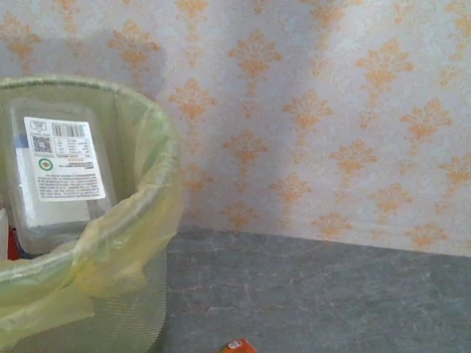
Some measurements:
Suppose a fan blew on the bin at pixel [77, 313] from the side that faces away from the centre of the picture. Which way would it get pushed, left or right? Right.
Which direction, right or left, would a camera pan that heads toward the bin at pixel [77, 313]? Left.
